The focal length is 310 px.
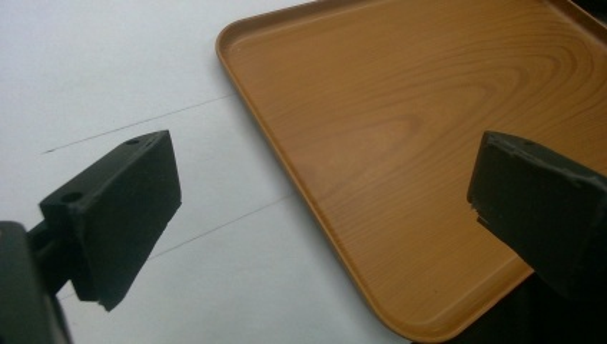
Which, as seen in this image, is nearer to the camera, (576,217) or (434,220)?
(576,217)

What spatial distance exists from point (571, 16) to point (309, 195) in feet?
1.203

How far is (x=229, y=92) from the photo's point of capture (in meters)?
0.235

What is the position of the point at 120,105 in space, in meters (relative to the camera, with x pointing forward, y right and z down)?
(0.218, -0.129, -0.047)

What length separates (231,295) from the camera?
171 mm

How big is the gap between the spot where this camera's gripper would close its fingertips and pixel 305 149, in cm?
11.0

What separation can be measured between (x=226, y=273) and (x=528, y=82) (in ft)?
0.999

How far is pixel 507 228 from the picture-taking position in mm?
78

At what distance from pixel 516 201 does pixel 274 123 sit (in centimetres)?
17.1

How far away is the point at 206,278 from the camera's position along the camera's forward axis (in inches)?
6.84

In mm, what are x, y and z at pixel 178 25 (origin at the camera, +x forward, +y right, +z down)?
(261, -106, -124)

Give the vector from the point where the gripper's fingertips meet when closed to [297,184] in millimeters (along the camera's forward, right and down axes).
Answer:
(87, -9, 12)

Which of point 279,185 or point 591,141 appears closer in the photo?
point 279,185

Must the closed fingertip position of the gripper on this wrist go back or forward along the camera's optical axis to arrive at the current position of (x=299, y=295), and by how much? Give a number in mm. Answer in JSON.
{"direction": "forward", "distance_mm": 68}

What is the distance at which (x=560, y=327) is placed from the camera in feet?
0.583

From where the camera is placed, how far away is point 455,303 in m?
0.181

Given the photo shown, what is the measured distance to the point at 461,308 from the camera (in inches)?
7.02

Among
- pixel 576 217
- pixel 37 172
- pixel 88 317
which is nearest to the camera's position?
pixel 576 217

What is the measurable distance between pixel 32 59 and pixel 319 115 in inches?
8.47

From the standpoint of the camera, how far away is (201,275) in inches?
6.85

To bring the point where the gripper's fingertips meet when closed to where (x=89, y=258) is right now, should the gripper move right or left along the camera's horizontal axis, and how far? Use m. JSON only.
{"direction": "left", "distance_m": 0.046}

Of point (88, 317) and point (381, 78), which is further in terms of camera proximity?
point (381, 78)

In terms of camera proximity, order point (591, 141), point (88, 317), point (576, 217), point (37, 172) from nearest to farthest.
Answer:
point (576, 217), point (88, 317), point (37, 172), point (591, 141)

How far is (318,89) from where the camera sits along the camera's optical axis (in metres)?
0.244

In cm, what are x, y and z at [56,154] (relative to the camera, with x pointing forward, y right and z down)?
(19.6, -15.7, -1.2)

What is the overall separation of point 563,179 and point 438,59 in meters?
0.250

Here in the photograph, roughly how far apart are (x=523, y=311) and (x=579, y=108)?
204mm
